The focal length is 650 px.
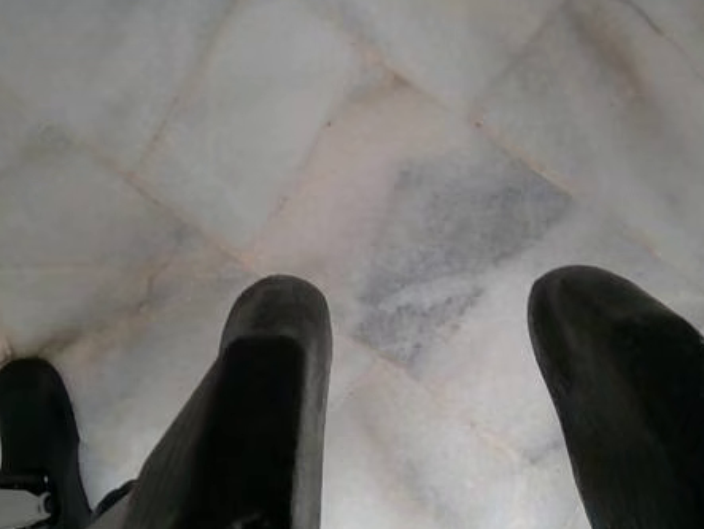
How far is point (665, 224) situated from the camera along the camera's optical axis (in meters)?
0.657

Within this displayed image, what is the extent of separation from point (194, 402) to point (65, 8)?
68.4cm

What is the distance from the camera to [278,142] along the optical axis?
64.3cm

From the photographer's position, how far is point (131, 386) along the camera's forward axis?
62.6 centimetres

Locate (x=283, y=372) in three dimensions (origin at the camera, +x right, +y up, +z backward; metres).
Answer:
(-0.008, -0.012, -0.071)

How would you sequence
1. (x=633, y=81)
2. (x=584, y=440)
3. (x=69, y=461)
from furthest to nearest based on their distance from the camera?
(x=633, y=81)
(x=69, y=461)
(x=584, y=440)

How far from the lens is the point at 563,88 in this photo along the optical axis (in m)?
0.657

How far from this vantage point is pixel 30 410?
588mm

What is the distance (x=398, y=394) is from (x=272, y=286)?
55.9 cm

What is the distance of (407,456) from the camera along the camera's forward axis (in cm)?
63.7

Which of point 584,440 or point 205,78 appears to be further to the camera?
point 205,78

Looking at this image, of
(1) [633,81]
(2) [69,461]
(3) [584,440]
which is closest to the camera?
(3) [584,440]

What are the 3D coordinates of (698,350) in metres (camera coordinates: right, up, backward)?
(0.038, -0.009, -0.071)

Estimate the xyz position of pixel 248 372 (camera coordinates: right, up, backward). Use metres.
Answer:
(-0.011, -0.012, -0.070)

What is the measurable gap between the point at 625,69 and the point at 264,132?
375 millimetres

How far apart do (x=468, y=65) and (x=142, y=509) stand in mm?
648

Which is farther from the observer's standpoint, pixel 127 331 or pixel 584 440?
pixel 127 331

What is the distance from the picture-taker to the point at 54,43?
2.084ft

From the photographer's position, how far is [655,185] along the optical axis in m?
0.658

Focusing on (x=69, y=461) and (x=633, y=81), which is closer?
(x=69, y=461)

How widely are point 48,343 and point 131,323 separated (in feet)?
0.272

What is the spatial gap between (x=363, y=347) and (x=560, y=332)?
0.553m

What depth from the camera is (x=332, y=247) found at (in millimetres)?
642
